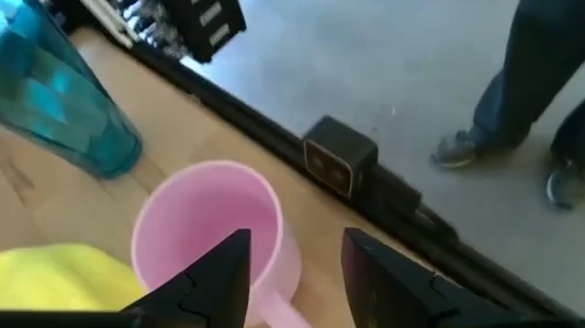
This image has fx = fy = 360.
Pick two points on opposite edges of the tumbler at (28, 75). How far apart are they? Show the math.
Actual span ≈ 8.1 cm
Opposite edges: (3, 123), (56, 25)
Span in pixels = √((56 - 3)² + (123 - 25)²) = 111 px
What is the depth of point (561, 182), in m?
0.912
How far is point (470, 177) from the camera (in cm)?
102.4
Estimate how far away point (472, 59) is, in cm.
124.0
